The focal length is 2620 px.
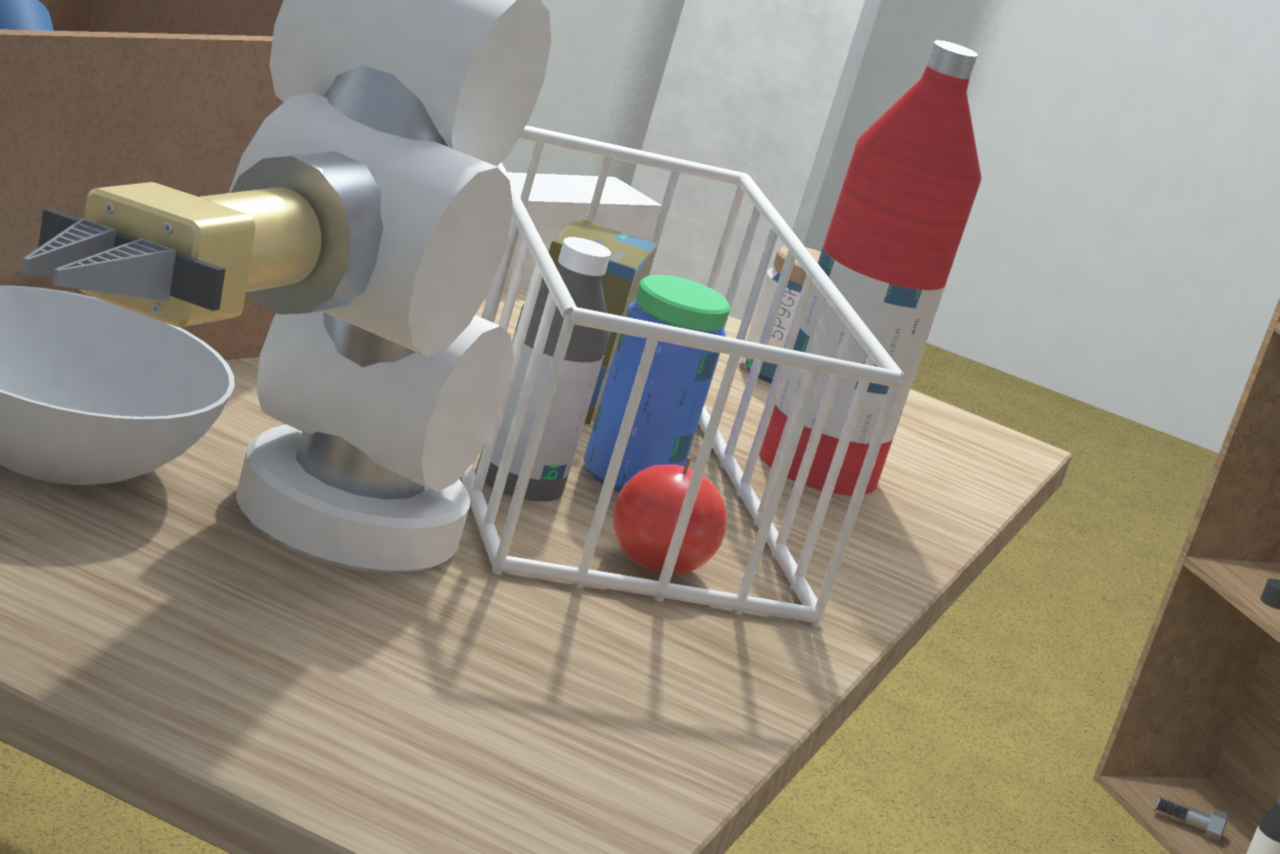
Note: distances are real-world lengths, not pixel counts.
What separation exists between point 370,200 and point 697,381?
0.444 m

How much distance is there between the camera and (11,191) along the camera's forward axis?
1525 mm

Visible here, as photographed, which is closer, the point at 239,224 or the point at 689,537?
the point at 239,224

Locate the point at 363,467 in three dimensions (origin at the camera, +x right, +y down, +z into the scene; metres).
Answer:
(-0.156, 0.023, 1.482)

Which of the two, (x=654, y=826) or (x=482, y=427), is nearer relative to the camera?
(x=654, y=826)

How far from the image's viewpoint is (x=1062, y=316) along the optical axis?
4.336 meters

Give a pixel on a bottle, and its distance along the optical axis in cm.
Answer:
(888, 258), 175.1 cm

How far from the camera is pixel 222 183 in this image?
164.9cm

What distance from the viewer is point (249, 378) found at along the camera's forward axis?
1704 millimetres

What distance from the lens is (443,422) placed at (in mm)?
1461

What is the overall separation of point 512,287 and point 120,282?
49.0 centimetres

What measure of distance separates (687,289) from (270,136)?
443 mm

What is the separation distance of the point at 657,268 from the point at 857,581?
69.47 inches

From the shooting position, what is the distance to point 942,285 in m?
1.781

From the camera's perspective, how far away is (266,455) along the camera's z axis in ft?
4.936

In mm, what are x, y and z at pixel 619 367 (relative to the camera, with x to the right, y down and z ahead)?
(-13, -38, 1682)

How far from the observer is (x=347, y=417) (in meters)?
1.465

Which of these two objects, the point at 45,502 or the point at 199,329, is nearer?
the point at 45,502
